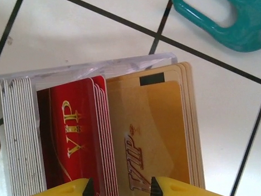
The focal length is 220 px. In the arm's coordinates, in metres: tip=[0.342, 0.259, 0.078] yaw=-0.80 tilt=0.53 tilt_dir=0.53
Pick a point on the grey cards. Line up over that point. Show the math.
Grey cards: at (24, 133)
Where the gripper would land: (122, 188)
Gap right in the picture ~ -0.042 m
Gap up in the picture ~ 0.024 m
Picture right, in the arm's axes = (cos(yaw), sin(yaw)) = (cos(-0.80), sin(-0.80)) = (0.697, -0.717)
Picture up, in the arm's axes = (-sin(yaw), cos(yaw)) = (0.717, 0.697)
Move = gap right * picture right + gap up * picture up = -0.042 * (0.697, -0.717) + 0.024 * (0.717, 0.697) = (-0.012, 0.047) m
New position = tip + move = (0.342, 0.259) + (-0.012, 0.047) = (0.330, 0.306) m
Distance to move = sqrt((-0.012)**2 + 0.047**2) = 0.049 m
Lined up before moving (within 0.02 m)? 0.049 >= 0.02, so no
